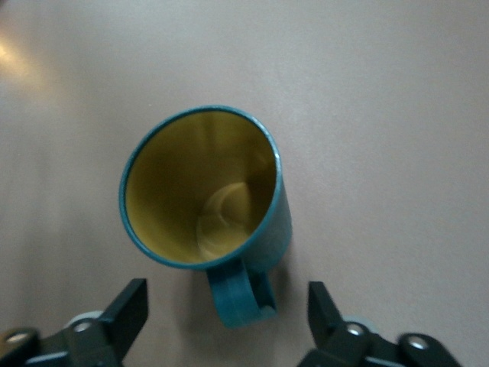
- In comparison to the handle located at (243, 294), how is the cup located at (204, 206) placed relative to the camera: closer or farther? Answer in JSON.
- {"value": "farther"}
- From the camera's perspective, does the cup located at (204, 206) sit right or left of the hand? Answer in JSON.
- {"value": "left"}
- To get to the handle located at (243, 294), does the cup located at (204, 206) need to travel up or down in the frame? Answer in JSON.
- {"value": "down"}
